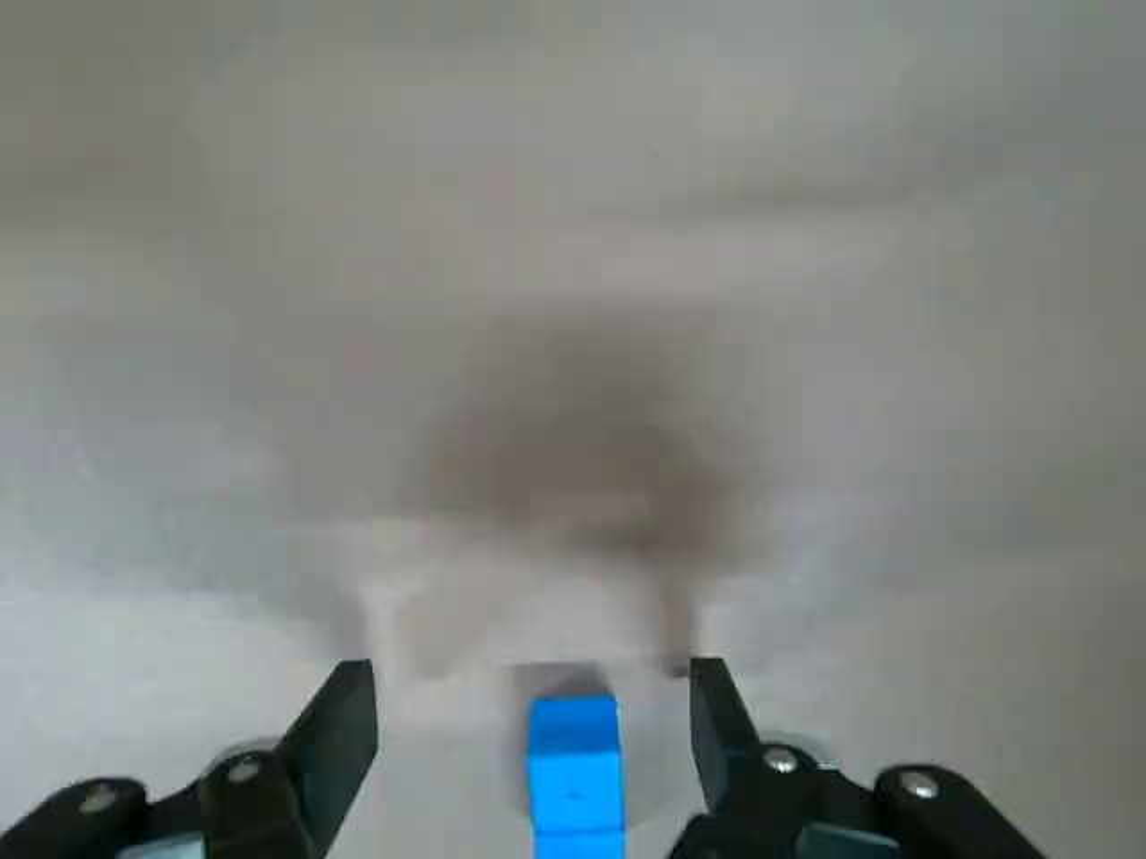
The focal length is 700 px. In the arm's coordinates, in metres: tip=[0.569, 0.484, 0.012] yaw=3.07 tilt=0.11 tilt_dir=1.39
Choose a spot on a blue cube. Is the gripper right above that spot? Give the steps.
Blue cube: pixel (577, 770)
Spot straight below the gripper: (538, 663)
Gap right in the image ~ 0.009 m
Gap up in the image ~ -0.011 m
Image right, in the arm's axes = (cos(yaw), sin(yaw)) = (cos(3.07), sin(3.07)) = (-0.997, 0.072)
Image up, in the arm's axes = (-sin(yaw), cos(yaw)) = (-0.072, -0.997)
Move = gap right * image right + gap up * image up = 0.009 * (-0.997, 0.072) + (-0.011) * (-0.072, -0.997) = (-0.008, 0.012) m
Target = tip + move = (0.569, 0.484) + (-0.008, 0.012) = (0.561, 0.496) m
Length of the move = sqrt((-0.008)**2 + 0.012**2) = 0.014 m
Lined up (within 0.02 m)? 0.014 < 0.02, so yes
